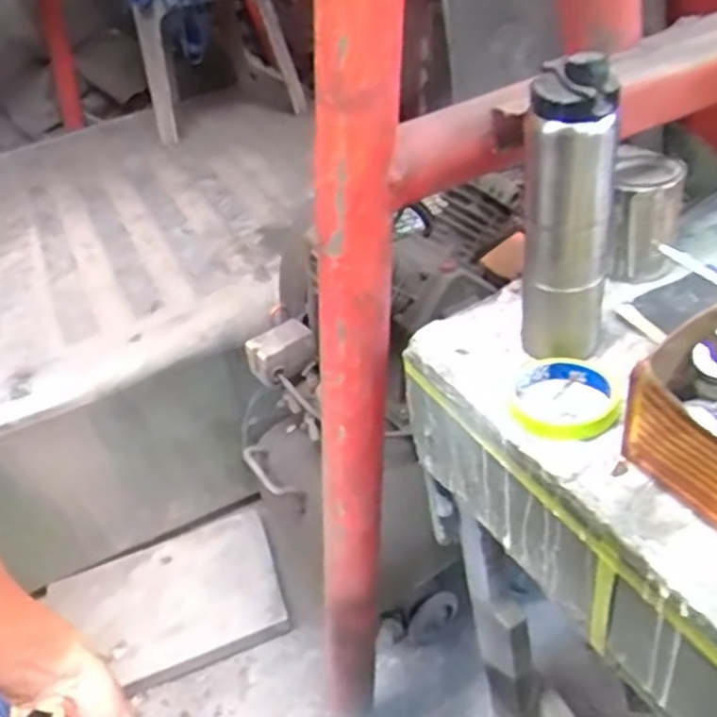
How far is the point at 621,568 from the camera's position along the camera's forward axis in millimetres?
525

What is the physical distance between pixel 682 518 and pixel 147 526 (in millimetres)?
1214

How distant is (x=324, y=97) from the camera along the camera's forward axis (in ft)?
2.105

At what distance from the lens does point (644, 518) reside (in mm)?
526

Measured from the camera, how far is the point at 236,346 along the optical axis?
1.366 metres

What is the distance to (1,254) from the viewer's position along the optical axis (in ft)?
5.504

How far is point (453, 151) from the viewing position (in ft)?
2.243

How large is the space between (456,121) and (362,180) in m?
0.104

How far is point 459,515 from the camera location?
0.849m

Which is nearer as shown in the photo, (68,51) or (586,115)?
(586,115)

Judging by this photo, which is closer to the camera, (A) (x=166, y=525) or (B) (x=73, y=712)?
(B) (x=73, y=712)

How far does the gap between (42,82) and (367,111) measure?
222.6 cm

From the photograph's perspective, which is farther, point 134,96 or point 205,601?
point 134,96

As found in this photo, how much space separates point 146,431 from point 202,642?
0.401m

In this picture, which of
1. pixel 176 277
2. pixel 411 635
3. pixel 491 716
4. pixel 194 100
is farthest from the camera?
pixel 194 100

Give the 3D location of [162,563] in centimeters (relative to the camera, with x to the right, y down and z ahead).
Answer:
(-37.9, 39.7, 144.1)

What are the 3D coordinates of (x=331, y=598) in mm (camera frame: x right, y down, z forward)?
(-35, 309, 958)

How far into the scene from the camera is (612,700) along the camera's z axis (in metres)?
1.153

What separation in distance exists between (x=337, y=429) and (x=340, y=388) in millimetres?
61

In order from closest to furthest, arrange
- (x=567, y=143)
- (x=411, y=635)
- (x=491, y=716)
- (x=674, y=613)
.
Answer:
(x=674, y=613) < (x=567, y=143) < (x=491, y=716) < (x=411, y=635)

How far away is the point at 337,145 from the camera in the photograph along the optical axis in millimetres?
653

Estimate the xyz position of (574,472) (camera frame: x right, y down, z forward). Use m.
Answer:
(0.162, 0.085, 0.559)

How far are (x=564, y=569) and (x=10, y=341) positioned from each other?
1107 mm
